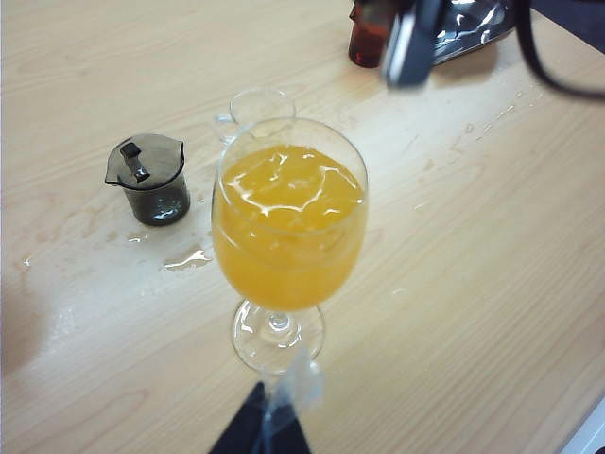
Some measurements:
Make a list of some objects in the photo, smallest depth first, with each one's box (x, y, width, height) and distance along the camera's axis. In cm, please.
orange liquid: [213, 146, 154, 164], 17.8 cm
clear glass cup: [212, 117, 156, 257], 18.5 cm
black glass cup: [105, 134, 85, 92], 39.1 cm
clear glass cup: [213, 87, 83, 58], 48.3 cm

